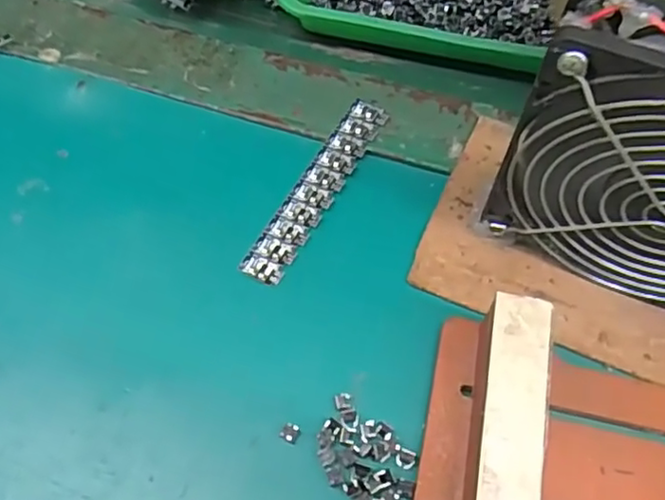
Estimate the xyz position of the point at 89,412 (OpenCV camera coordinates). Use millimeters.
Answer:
(-98, 65, 256)

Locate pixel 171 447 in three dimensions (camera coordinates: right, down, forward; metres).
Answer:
(-0.063, 0.077, 0.249)

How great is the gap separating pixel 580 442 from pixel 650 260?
0.245 feet

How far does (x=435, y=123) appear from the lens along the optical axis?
322mm

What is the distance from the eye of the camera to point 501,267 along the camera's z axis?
11.14 inches

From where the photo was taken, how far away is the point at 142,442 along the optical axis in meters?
0.25

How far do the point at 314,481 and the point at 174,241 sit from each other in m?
0.12

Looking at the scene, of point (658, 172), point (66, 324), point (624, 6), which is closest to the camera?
point (624, 6)

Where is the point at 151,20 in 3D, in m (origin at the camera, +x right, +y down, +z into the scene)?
(-0.102, -0.130, 0.359)

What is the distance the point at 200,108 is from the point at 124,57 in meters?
0.06

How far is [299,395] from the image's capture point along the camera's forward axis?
0.26m

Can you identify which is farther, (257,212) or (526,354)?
(257,212)

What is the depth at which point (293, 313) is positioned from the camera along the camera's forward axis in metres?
0.28

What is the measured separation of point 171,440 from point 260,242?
0.307 ft

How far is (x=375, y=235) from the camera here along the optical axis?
0.961 ft

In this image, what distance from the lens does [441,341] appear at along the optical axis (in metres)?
0.26

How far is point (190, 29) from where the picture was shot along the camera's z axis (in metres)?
0.36

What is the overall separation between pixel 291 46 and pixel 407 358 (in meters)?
0.19

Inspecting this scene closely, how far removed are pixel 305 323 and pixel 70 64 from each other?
19.7 cm

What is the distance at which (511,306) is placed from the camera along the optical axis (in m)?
0.24

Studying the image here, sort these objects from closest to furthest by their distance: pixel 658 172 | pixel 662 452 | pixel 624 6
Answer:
pixel 624 6
pixel 658 172
pixel 662 452

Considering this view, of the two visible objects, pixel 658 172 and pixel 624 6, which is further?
pixel 658 172

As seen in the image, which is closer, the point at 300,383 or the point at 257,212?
the point at 300,383
